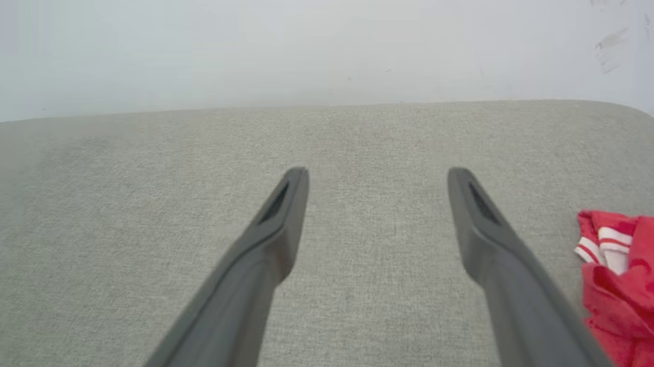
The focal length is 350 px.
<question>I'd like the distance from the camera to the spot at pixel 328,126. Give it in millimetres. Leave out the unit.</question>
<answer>422</answer>
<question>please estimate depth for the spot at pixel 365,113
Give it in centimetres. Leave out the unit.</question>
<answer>44.2</answer>
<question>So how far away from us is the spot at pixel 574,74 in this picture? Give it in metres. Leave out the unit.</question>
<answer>0.542</answer>
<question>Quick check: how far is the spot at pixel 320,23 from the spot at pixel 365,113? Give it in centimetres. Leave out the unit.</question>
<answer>23.4</answer>
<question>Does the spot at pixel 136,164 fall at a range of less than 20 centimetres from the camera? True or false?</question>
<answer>False.</answer>
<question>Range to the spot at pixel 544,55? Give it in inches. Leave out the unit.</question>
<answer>21.0</answer>
